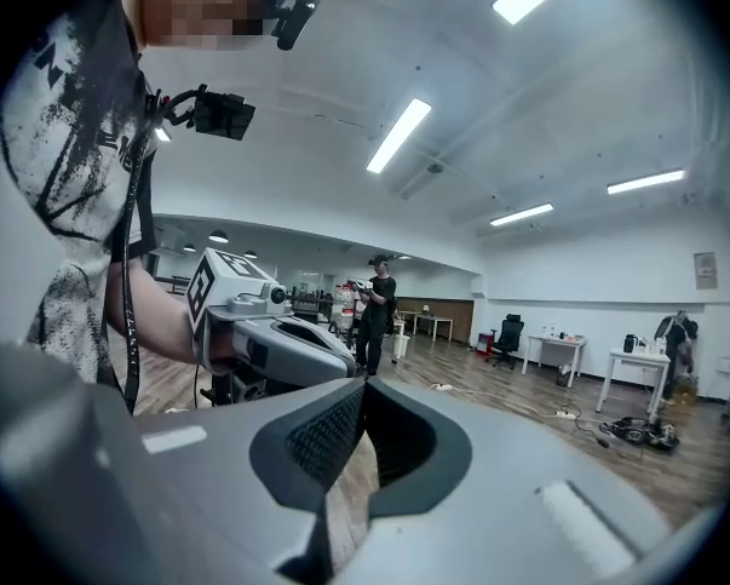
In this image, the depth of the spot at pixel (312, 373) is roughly 12.1 cm.
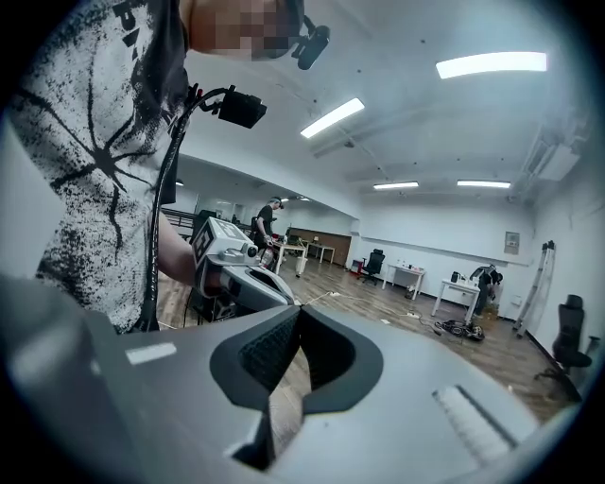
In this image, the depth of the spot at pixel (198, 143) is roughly 229.0 cm.
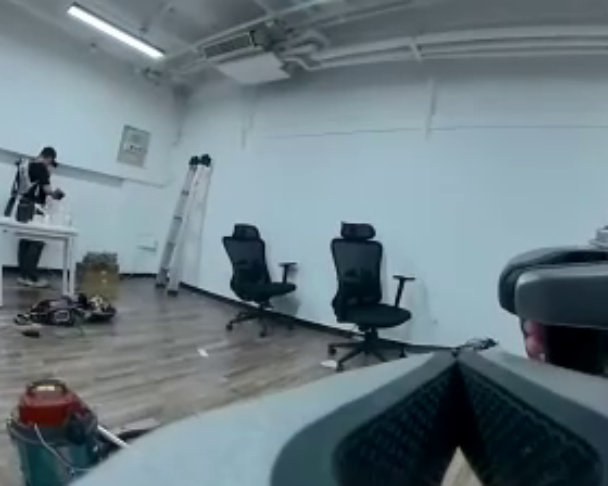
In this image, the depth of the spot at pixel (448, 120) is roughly 276.0 cm.
